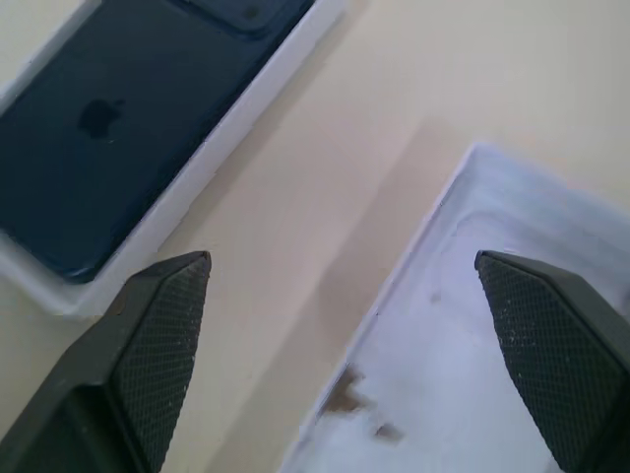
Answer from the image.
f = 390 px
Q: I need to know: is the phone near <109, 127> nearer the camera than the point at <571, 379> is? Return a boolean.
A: False
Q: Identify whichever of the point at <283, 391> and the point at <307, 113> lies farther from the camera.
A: The point at <307, 113> sits farther back.
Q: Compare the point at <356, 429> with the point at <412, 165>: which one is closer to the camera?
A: The point at <356, 429>, it seems.
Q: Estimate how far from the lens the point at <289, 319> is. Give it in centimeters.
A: 15.6 cm.
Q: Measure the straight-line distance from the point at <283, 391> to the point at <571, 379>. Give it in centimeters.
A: Around 10.5 cm, point to point.
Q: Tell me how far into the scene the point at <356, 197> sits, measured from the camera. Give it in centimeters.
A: 16.9 cm from the camera.
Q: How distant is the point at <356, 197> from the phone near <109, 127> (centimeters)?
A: Looks like 10.8 cm.
